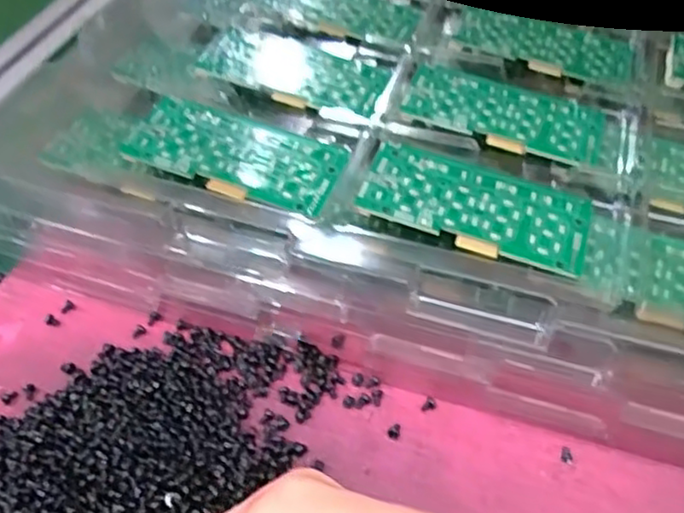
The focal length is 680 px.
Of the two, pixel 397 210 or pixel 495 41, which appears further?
pixel 495 41

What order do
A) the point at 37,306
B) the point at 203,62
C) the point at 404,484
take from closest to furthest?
the point at 404,484 → the point at 37,306 → the point at 203,62

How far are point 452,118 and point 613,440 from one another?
160mm

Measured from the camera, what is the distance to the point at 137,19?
0.395 metres

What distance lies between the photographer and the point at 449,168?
300 mm

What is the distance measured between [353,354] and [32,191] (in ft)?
0.538

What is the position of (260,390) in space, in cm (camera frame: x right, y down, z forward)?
(-3.4, 5.6, 28.5)

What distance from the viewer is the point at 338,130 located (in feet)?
1.053

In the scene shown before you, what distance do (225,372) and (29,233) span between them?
0.357ft

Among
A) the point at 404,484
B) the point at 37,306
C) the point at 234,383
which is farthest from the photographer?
the point at 37,306

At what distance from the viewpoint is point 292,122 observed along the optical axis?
32.4 centimetres

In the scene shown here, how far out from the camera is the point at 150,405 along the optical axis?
0.272m

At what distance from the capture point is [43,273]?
0.318m

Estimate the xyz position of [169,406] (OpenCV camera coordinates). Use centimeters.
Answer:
(-6.9, 6.0, 27.4)

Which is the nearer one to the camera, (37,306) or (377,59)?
(37,306)

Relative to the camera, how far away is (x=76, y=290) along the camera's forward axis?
0.317 meters

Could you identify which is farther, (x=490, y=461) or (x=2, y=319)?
(x=2, y=319)

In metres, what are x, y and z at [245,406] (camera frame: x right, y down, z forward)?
(-0.040, 0.061, 0.279)

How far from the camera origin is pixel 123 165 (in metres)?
0.318

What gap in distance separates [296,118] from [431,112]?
6.5cm

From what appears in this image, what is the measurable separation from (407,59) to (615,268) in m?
0.157

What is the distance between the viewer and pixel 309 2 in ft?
1.302

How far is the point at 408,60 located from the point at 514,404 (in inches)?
7.37
